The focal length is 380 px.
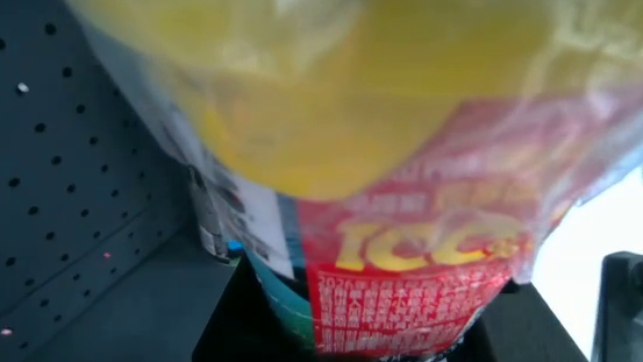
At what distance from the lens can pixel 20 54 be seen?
21.1 centimetres

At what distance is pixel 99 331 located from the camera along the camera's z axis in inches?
12.54

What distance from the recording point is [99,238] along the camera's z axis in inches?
12.01

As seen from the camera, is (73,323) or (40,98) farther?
(73,323)

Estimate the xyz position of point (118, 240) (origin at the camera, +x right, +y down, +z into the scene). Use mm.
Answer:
(-168, 50, 322)

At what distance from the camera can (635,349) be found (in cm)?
46.4

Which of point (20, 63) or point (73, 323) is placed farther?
point (73, 323)

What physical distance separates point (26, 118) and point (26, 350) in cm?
17.9

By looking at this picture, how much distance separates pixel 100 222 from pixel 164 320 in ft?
0.339

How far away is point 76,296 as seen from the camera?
1.006 ft

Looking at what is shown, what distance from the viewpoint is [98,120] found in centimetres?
26.6

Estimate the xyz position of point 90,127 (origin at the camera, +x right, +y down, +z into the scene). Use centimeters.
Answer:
(-15.4, -3.5, 26.2)

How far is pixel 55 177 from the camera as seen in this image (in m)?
0.255

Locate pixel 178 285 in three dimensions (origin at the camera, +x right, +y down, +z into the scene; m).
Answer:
(-0.132, 0.098, 0.357)

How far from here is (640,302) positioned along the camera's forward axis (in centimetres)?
51.2

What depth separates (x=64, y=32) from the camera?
226mm

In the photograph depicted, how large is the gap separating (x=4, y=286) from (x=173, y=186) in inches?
5.53

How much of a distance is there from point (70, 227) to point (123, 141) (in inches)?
2.83

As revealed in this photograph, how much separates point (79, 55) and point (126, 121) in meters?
0.059

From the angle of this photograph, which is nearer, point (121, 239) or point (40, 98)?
point (40, 98)

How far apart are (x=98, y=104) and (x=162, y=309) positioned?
0.184 metres
